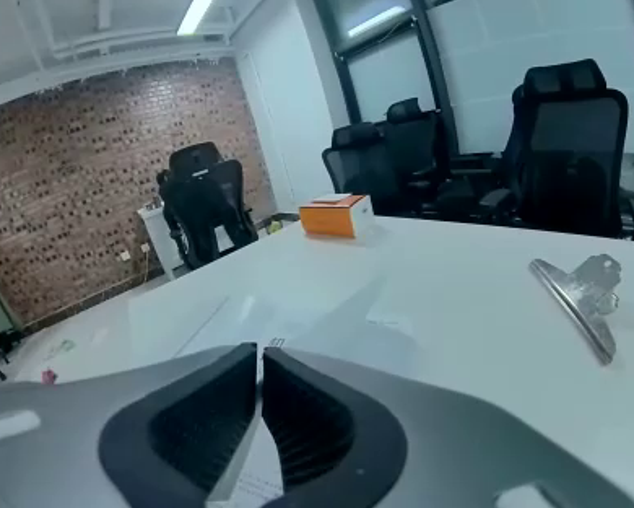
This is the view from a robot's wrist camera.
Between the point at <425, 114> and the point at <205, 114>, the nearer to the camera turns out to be the point at <425, 114>.
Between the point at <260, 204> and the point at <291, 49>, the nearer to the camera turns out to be the point at <291, 49>.
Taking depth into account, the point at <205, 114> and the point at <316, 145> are 1.45 meters apart.
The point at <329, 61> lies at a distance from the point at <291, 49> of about 0.40 meters.
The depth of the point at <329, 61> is 1.99 meters.
